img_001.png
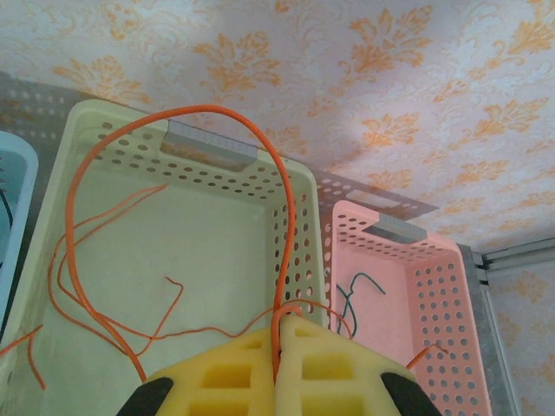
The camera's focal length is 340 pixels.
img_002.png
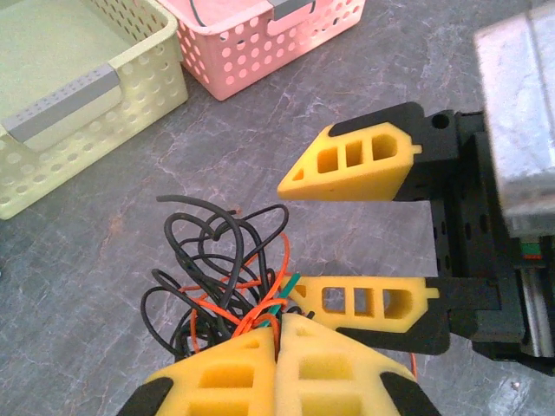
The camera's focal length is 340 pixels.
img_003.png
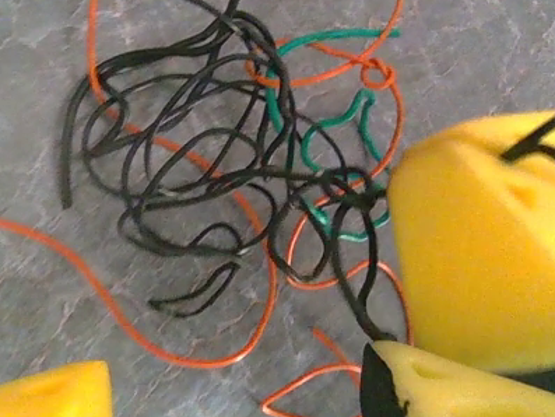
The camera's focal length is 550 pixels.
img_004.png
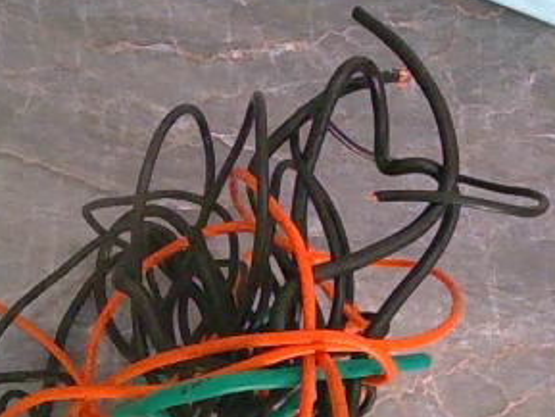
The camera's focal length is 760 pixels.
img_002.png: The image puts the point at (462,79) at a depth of 33.9cm.
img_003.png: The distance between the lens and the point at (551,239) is 8.3cm.
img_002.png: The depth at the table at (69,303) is 24.8cm.
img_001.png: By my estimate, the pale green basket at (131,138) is 26.5cm from the camera.
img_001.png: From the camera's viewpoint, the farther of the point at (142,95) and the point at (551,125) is the point at (551,125).
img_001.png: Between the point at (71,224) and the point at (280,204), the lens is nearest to the point at (71,224).
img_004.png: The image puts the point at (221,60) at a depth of 21.2cm.
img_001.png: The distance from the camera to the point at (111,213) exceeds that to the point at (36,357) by 5.9cm.
